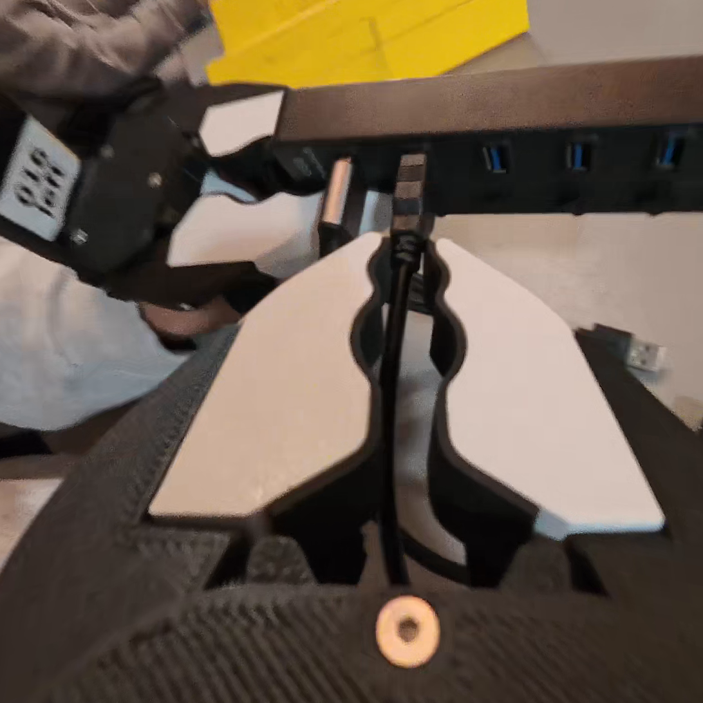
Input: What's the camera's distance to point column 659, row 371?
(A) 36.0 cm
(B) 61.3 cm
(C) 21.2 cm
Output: (C) 21.2 cm
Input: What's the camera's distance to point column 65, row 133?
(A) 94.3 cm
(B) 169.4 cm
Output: (A) 94.3 cm
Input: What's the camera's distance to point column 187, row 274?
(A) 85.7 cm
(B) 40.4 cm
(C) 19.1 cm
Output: (C) 19.1 cm
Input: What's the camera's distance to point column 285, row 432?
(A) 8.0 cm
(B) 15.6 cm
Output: (A) 8.0 cm
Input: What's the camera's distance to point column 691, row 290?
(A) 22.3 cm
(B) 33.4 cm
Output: (A) 22.3 cm
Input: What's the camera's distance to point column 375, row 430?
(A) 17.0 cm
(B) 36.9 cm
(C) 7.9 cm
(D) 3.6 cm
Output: (C) 7.9 cm
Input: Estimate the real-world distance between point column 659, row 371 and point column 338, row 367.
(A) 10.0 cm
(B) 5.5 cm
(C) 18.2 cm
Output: (C) 18.2 cm
